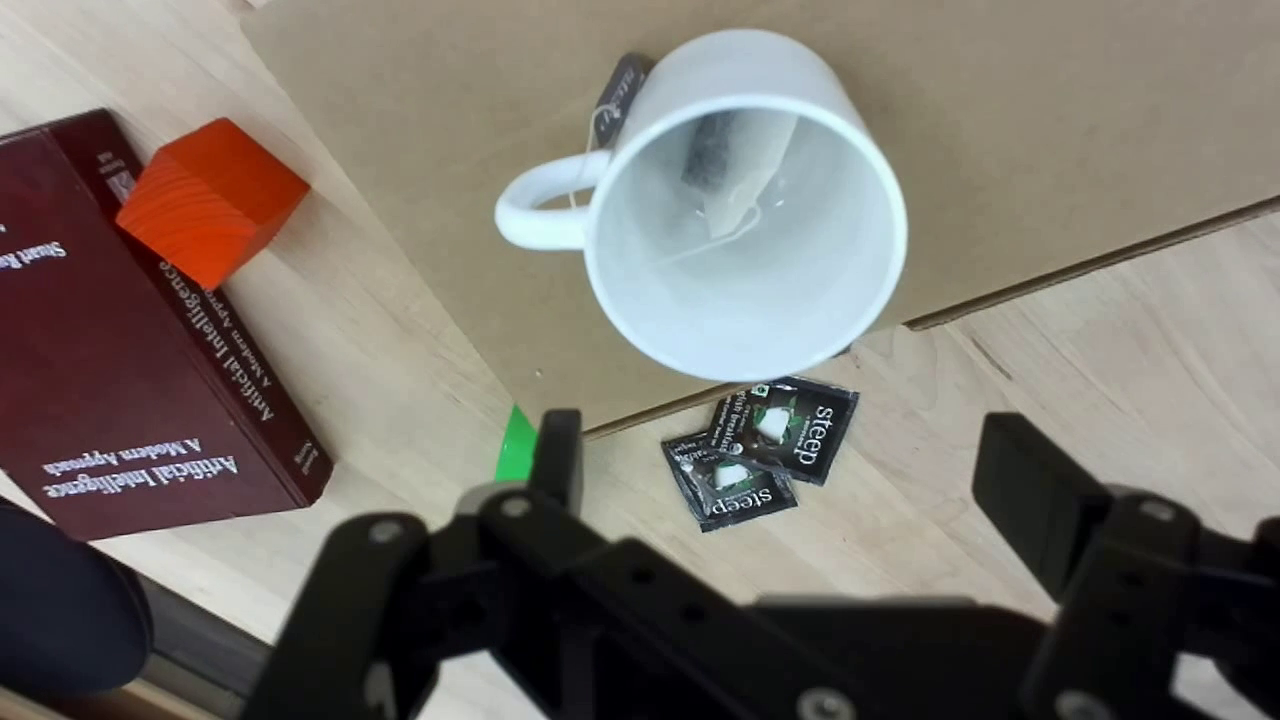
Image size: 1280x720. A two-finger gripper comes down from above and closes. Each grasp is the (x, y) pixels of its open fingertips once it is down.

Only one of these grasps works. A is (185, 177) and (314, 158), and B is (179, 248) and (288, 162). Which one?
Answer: B

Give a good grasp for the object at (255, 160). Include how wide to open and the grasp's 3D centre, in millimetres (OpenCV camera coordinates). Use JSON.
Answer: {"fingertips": [[182, 115], [262, 273]], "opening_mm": 82, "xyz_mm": [-208, -80, 363]}

